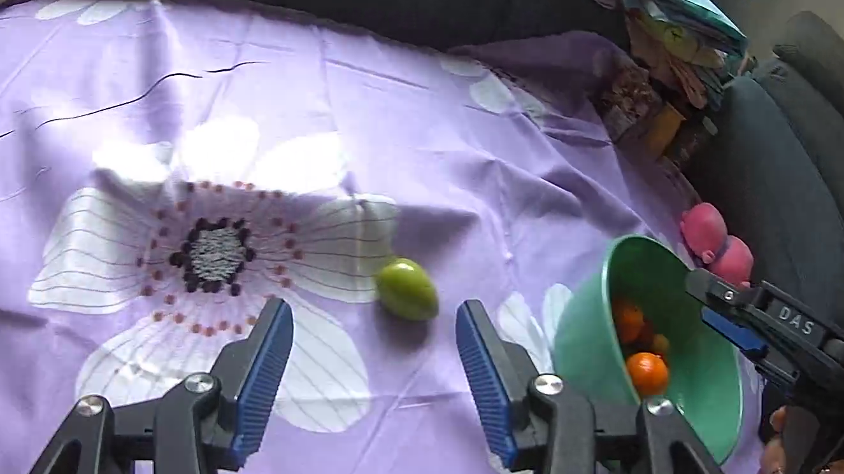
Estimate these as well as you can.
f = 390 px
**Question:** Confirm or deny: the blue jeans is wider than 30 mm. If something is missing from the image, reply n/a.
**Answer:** n/a

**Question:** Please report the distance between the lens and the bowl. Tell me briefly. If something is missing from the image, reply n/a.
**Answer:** 220 mm, roughly.

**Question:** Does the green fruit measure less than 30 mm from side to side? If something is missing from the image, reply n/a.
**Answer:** Nope

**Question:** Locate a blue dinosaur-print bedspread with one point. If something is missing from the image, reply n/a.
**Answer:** n/a

